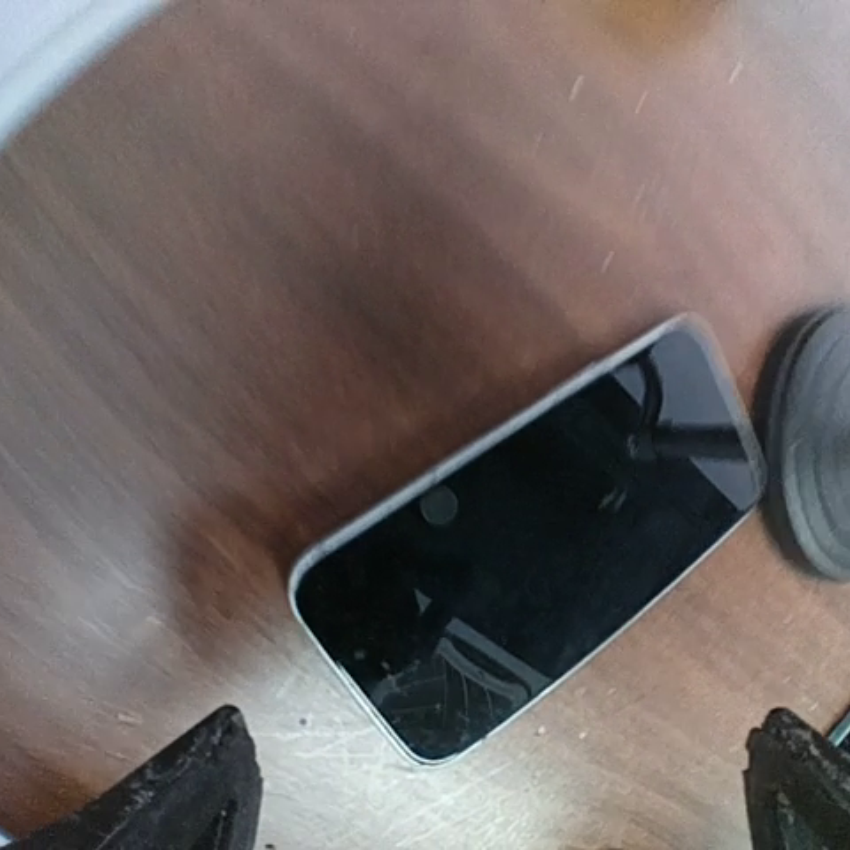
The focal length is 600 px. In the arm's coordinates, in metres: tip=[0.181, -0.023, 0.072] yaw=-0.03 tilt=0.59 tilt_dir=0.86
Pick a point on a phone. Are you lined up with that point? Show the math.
Phone: at (452, 602)
Where the gripper would land: (415, 650)
Gap right in the picture ≈ 0.011 m
Gap up in the picture ≈ 0.012 m
Picture right, in the arm's axes = (cos(yaw), sin(yaw)) = (cos(-0.03), sin(-0.03)) = (1.000, -0.030)
Picture up, in the arm's axes = (-sin(yaw), cos(yaw)) = (0.030, 1.000)
Move = gap right × picture right + gap up × picture up = 0.011 × (1.000, -0.030) + 0.012 × (0.030, 1.000) = (0.011, 0.012) m
New position = tip + move = (0.181, -0.023) + (0.011, 0.012) = (0.192, -0.011) m
Distance to move = √(0.011² + 0.012²) = 0.016 m
Lined up (within 0.02 m)? 0.016 < 0.02, so yes
